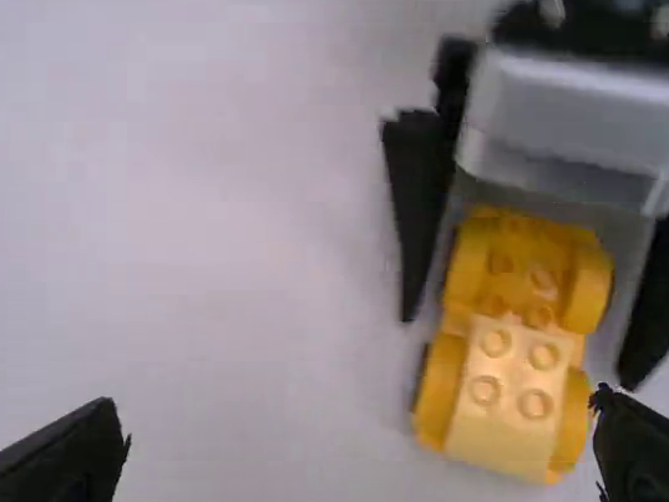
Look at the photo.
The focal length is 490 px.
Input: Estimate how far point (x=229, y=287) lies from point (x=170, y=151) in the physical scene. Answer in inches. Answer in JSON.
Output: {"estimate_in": 3.1}
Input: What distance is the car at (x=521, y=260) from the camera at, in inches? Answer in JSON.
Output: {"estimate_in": 7.2}
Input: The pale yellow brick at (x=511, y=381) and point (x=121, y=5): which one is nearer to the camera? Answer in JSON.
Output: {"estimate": "pale yellow brick at (x=511, y=381)"}
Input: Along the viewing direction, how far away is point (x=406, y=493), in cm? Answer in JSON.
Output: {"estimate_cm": 18.5}
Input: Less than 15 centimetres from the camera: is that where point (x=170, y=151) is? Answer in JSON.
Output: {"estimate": false}
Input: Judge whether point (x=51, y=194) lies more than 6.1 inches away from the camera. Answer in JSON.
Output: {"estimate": true}
